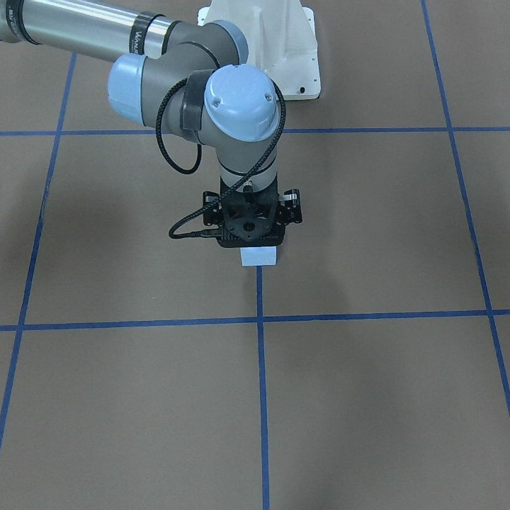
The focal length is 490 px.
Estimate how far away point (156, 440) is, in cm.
74.9
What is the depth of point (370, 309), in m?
0.851
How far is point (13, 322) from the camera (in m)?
0.814
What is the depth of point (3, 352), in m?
0.792
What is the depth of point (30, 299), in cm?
82.8
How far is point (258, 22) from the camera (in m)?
0.921
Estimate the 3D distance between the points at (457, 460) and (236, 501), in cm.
34.3
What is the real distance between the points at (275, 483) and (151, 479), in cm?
18.4
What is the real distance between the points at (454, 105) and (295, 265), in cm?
51.7
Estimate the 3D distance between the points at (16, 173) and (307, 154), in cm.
55.6
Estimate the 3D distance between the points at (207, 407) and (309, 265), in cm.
29.7
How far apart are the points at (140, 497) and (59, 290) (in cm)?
36.6
